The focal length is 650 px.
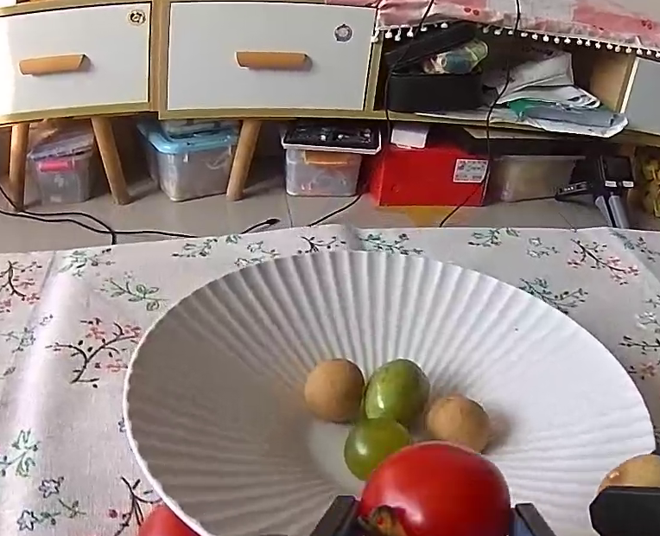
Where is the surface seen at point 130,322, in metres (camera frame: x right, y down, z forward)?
(-0.108, 0.027, 0.337)

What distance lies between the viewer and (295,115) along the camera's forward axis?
116.3 centimetres

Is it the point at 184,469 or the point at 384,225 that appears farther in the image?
the point at 384,225

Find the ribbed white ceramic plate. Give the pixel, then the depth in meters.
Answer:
[247, 329], 0.293 meters

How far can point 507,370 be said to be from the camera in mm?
291

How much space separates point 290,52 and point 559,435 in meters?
0.977

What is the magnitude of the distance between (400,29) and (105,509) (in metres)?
1.031

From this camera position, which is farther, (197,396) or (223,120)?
(223,120)

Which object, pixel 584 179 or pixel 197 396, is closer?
pixel 197 396

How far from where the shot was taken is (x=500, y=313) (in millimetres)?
314

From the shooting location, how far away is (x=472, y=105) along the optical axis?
1188 mm

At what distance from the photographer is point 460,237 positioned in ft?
1.450

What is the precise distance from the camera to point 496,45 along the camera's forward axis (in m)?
1.178

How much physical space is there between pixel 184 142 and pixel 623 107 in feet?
2.900

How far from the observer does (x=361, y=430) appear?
242 millimetres

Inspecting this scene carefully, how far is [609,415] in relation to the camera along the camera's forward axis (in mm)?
246

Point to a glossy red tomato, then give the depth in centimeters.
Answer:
(434, 513), 13.2 centimeters

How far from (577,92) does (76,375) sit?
120.4 cm

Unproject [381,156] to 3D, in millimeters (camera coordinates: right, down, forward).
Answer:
(96, -219, 1253)
